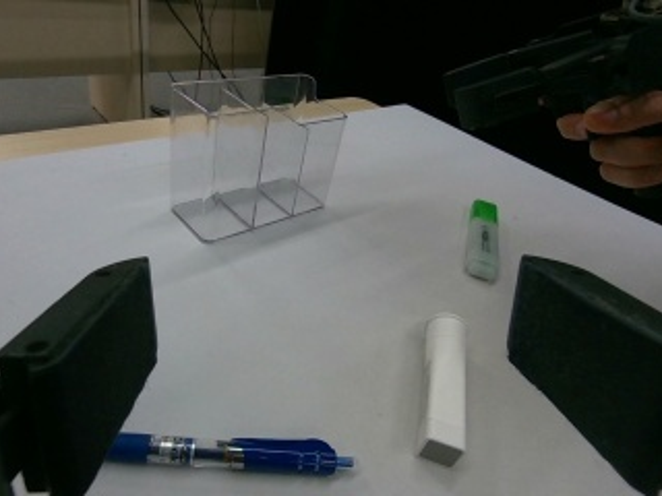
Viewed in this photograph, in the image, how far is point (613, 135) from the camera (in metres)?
0.275

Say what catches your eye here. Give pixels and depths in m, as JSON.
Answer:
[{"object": "white tube", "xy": [445, 383], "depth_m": 0.245}]

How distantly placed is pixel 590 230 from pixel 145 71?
64.23 inches

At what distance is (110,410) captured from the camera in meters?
0.074

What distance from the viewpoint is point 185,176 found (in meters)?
0.325

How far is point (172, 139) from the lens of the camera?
0.323 m

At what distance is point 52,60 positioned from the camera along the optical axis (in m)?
1.423

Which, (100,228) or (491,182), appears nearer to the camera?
(100,228)

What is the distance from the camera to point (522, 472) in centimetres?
23.5

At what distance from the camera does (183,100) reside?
0.299 m

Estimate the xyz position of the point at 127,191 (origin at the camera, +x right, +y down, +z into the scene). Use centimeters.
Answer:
(-17.1, -4.8, 36.5)

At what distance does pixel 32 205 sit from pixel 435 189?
376mm

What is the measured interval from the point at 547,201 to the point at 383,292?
291 millimetres

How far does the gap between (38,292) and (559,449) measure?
312mm

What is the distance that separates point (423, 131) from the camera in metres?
0.633

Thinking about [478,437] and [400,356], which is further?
[400,356]

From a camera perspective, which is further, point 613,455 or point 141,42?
point 141,42

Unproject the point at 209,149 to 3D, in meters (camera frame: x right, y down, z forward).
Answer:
(-0.080, -0.065, 0.292)
